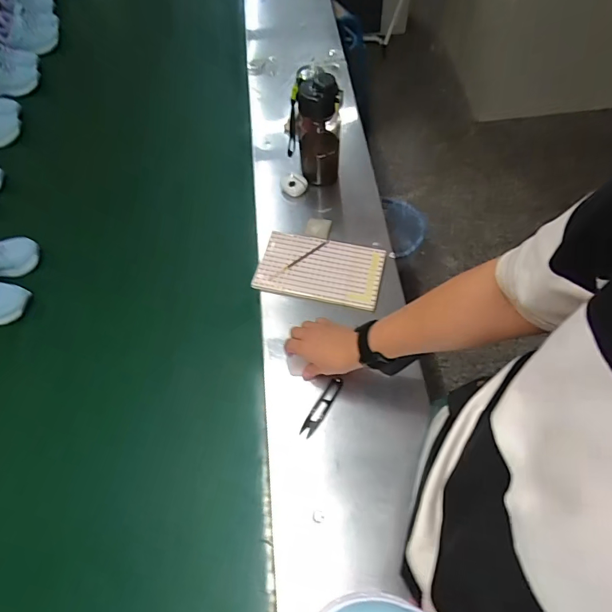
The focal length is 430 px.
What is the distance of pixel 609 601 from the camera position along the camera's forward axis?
180 mm

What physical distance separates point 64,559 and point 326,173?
2.696 feet

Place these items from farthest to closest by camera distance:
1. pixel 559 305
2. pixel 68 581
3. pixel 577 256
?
pixel 68 581 > pixel 559 305 > pixel 577 256

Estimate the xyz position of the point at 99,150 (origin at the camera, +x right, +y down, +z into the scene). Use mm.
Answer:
(-468, -353, 971)

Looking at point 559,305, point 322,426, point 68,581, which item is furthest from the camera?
point 68,581

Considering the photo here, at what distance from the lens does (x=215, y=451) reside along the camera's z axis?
843mm

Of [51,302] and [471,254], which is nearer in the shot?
[51,302]

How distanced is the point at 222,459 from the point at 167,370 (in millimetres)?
205

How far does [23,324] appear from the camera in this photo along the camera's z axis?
0.791 metres

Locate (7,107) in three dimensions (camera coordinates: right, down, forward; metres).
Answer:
(-0.705, -0.468, 1.012)

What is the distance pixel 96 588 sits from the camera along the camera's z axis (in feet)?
2.316

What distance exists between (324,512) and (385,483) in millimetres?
92

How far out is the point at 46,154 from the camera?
98.9cm

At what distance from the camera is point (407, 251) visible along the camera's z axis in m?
1.394

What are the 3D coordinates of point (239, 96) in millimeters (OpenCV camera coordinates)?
(-156, -492, 1009)

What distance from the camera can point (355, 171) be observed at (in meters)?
0.860

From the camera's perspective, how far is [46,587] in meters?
0.683

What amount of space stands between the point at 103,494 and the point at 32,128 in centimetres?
85.1

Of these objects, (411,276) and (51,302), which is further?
(411,276)

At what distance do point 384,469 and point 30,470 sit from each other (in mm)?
614

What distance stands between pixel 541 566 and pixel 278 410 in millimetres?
488

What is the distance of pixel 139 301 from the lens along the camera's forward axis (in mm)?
804

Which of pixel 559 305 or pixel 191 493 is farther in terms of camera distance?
pixel 191 493
